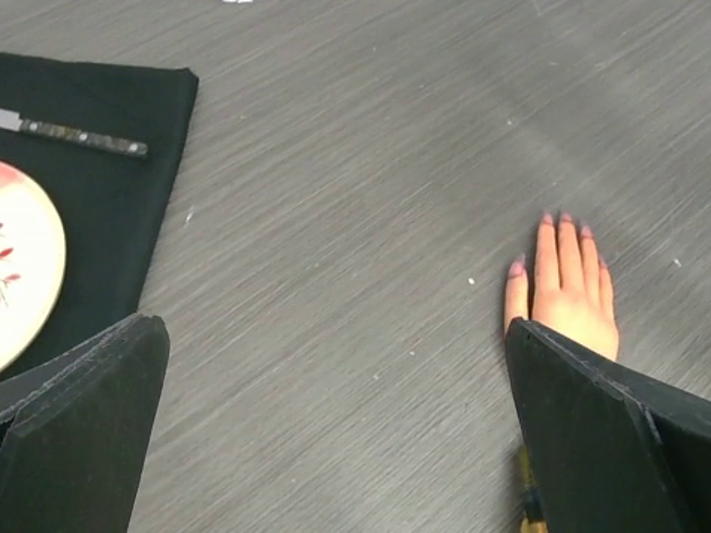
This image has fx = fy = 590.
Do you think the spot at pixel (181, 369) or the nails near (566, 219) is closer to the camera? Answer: spot at pixel (181, 369)
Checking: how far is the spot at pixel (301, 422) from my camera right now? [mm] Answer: 424
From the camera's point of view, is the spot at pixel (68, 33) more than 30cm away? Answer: Yes
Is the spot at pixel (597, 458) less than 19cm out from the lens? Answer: Yes
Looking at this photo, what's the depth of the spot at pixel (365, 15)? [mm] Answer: 596
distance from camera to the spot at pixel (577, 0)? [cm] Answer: 63.2
